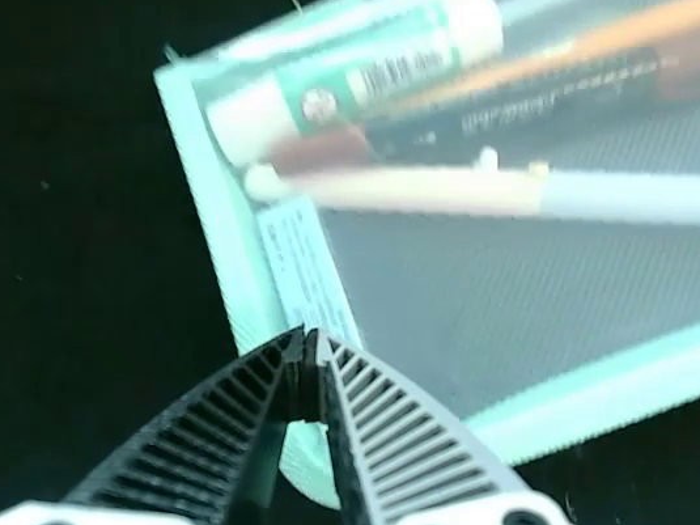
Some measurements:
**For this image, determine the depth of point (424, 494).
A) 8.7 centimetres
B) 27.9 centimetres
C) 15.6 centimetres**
A

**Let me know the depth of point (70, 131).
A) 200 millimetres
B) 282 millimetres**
A

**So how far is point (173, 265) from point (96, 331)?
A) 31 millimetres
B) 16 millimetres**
A

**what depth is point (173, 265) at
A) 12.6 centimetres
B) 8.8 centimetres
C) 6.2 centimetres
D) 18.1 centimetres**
D

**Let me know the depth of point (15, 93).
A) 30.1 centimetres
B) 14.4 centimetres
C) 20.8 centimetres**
C

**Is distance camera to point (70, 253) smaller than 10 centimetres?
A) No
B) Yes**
A

